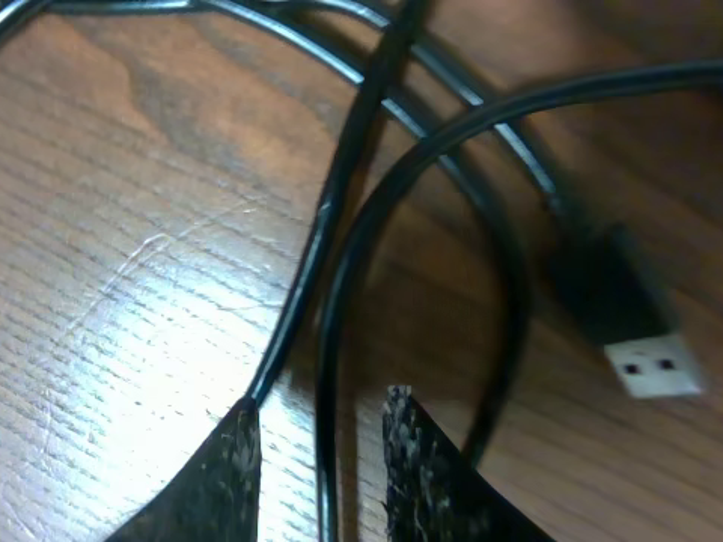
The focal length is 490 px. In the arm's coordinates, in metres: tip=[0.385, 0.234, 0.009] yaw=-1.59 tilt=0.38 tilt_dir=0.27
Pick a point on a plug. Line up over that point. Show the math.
Plug: at (624, 325)
Where the gripper would land: (318, 417)
Error right in the image: about 0.062 m
Error up in the image: about 0.024 m
Image right, in the arm's axes = (cos(yaw), sin(yaw)) = (cos(-1.59), sin(-1.59)) = (-0.019, -1.000)
Image up, in the arm's axes = (-sin(yaw), cos(yaw)) = (1.000, -0.019)
Move = error right * image right + error up * image up = 0.062 * (-0.019, -1.000) + 0.024 * (1.000, -0.019) = (0.023, -0.062) m
Target = tip + move = (0.385, 0.234) + (0.023, -0.062) = (0.408, 0.172) m
Length of the move = sqrt(0.023^2 + (-0.062)^2) = 0.066 m
Lined up already (within 0.02 m)? 0.066 >= 0.02, so no
